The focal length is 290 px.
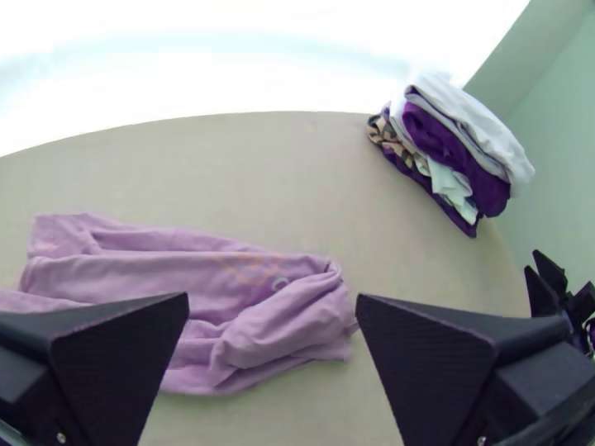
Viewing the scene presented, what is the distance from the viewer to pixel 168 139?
0.370m

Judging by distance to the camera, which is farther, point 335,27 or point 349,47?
point 349,47

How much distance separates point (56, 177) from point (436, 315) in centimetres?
41.5

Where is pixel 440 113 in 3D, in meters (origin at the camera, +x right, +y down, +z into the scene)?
(0.252, -0.188, 0.424)

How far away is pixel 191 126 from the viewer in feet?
1.306

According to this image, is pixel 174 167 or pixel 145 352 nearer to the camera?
pixel 145 352

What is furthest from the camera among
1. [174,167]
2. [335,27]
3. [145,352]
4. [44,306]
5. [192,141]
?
[335,27]

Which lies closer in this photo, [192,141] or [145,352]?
[145,352]

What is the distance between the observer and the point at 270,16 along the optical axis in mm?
389

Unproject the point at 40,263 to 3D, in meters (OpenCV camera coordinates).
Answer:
(-0.260, 0.040, 0.200)

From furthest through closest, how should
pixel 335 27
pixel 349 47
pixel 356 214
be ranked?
pixel 349 47, pixel 335 27, pixel 356 214

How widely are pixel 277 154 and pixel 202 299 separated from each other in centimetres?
25.5

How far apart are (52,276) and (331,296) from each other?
28.9cm

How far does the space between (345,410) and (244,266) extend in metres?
0.202

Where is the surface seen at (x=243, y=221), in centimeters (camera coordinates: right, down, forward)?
(-6.7, -0.2, 34.7)

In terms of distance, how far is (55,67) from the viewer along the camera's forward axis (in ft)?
0.836

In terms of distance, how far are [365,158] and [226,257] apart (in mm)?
340

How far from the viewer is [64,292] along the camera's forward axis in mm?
207

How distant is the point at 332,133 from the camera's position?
1.687ft

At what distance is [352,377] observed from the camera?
29.4 cm

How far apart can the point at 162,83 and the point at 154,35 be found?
96 millimetres

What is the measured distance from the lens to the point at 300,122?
0.496 m

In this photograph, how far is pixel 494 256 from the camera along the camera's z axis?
0.541 meters
